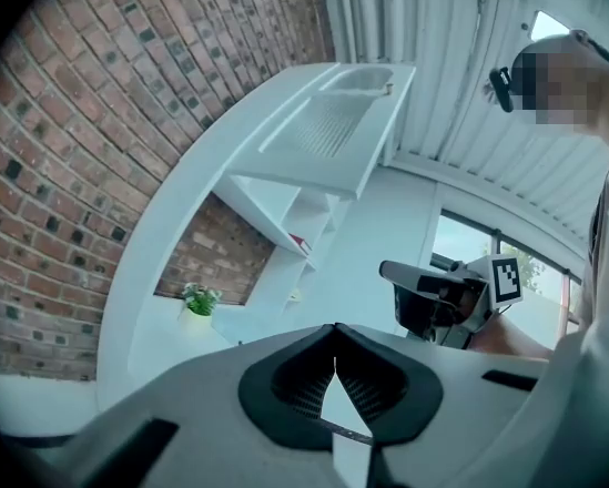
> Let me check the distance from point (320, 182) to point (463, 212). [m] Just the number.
2.29
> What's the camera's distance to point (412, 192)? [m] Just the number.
1.54
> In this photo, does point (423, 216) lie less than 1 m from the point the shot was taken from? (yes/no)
No
